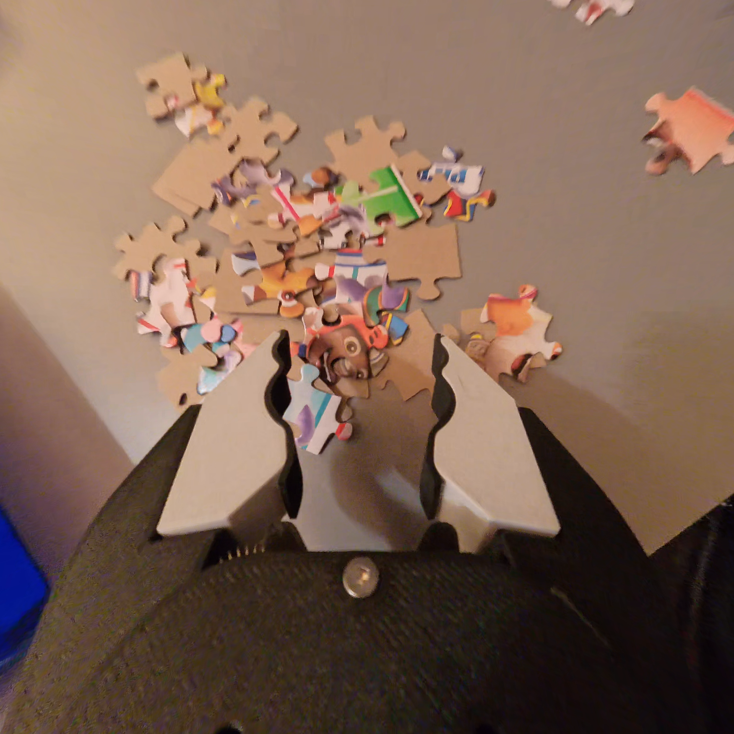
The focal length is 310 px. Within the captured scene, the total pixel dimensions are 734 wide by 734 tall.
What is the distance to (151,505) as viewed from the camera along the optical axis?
0.064m

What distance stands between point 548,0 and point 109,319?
0.321m

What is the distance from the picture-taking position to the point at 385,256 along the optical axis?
17.0cm

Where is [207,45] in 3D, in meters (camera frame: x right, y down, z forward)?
(-0.104, -0.209, 0.200)

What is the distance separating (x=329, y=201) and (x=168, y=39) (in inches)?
6.57

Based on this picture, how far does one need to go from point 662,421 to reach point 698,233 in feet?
0.326

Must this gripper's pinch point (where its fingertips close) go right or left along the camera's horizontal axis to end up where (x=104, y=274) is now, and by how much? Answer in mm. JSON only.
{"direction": "left", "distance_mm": 159}

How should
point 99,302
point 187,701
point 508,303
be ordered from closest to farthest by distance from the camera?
point 187,701, point 508,303, point 99,302

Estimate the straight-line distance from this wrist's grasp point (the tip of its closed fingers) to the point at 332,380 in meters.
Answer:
0.031

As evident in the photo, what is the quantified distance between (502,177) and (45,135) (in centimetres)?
29.3

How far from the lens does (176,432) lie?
0.270ft

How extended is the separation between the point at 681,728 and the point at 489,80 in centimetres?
25.8

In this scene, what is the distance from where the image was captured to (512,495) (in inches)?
2.64

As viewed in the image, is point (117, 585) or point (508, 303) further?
point (508, 303)

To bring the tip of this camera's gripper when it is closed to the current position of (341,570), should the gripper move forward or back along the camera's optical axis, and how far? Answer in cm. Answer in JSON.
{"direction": "back", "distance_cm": 10.2}

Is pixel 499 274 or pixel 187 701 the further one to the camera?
pixel 499 274

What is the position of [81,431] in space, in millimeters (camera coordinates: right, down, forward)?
(-162, 37, 175)

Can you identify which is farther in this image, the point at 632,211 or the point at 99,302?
the point at 99,302

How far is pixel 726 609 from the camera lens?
0.179 metres

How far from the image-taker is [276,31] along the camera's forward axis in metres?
0.197

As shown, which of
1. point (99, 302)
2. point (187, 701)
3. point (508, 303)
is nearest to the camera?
point (187, 701)

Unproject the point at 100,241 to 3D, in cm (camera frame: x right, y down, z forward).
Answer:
(-16.4, -7.7, 18.9)

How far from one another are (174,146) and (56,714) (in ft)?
0.827

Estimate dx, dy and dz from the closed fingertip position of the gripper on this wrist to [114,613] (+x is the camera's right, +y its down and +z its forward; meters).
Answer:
(-0.040, 0.054, -0.103)

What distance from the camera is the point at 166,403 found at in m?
0.172

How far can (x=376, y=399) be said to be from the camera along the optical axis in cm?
16.3

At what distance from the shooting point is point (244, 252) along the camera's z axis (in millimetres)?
175
